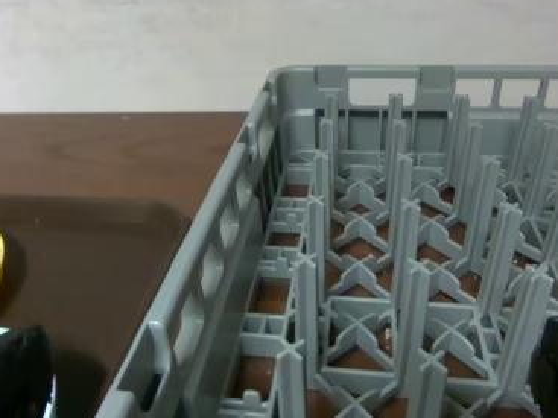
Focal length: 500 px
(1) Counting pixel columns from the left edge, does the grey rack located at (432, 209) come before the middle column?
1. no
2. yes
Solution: 1
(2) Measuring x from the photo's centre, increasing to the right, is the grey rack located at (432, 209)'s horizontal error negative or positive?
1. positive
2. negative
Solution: 1
